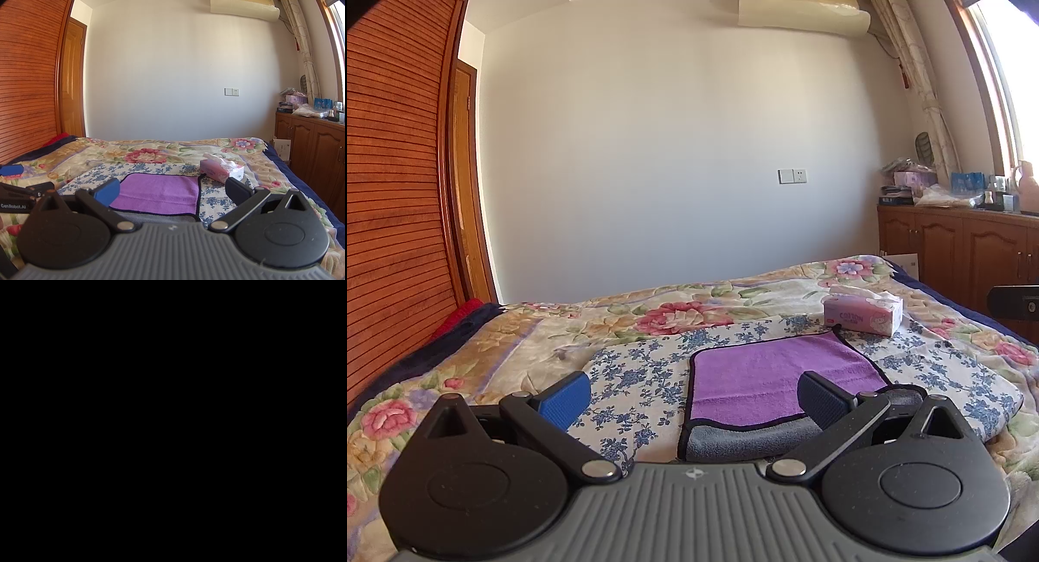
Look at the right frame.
Between the blue-flowered cloth at pixel column 640, row 376 and the wooden cabinet at pixel column 960, row 245, the lens is nearest to the blue-flowered cloth.
Along the camera's viewing axis, the purple towel at pixel column 779, row 371 is 48.0 centimetres out.
The spot at column 745, row 245 sits 183.6 centimetres from the camera.
Relative to the camera, the floral blanket at pixel column 528, row 337 sits at a depth of 76.9 centimetres.
The picture puts the spot at column 780, row 45 at a depth of 148.9 centimetres.
